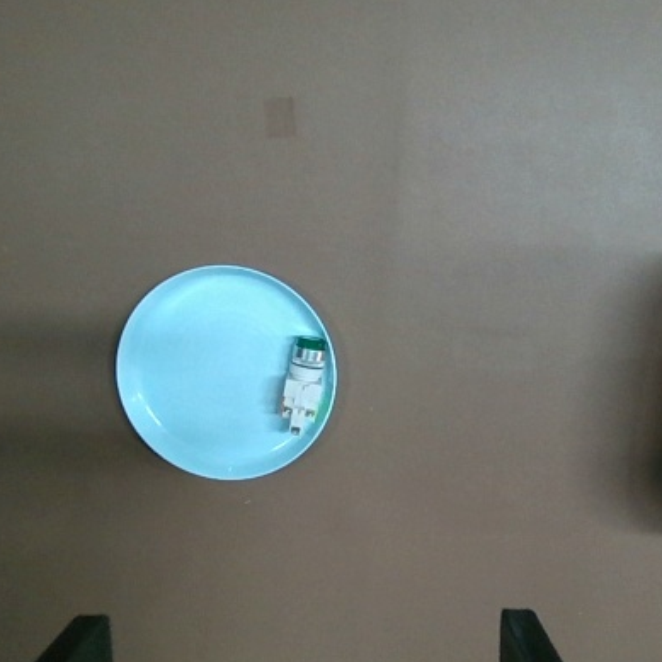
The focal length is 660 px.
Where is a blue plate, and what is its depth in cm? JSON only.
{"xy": [206, 341], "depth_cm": 56.3}
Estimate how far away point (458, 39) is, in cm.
51.5
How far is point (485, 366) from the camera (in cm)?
57.2
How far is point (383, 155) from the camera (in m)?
0.533
